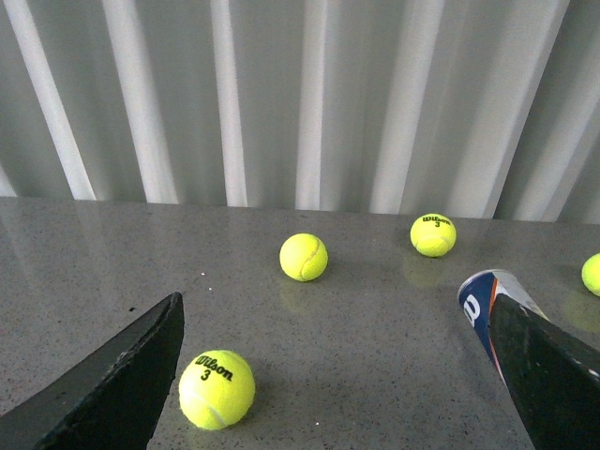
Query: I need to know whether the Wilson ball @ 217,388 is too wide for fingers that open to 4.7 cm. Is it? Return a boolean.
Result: true
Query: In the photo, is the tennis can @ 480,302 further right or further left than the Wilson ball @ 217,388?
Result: right
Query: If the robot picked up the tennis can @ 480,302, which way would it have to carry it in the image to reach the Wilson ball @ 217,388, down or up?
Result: down
